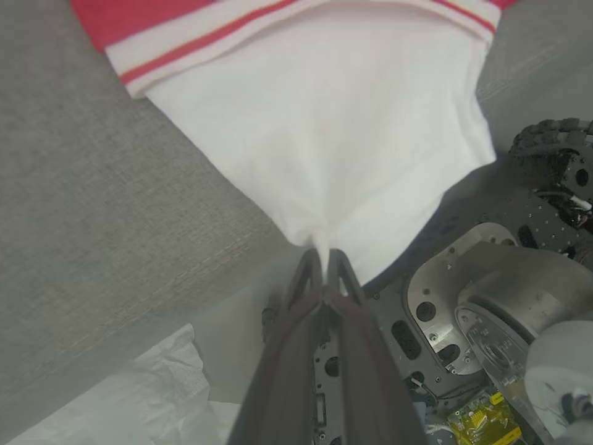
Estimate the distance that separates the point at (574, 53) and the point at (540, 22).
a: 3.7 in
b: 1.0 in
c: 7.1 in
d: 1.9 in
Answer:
d: 1.9 in
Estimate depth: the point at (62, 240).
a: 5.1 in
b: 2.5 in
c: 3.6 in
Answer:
a: 5.1 in
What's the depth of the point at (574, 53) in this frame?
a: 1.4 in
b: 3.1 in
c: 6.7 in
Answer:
c: 6.7 in
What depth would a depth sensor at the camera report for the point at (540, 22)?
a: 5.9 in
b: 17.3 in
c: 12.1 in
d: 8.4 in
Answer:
a: 5.9 in
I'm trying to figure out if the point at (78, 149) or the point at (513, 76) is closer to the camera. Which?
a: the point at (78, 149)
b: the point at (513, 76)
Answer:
a: the point at (78, 149)
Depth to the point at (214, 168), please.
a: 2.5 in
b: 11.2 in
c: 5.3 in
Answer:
c: 5.3 in
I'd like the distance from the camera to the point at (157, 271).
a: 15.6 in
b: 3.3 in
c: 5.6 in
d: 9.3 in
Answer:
c: 5.6 in
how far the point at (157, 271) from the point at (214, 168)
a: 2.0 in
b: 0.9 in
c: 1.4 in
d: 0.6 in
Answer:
a: 2.0 in
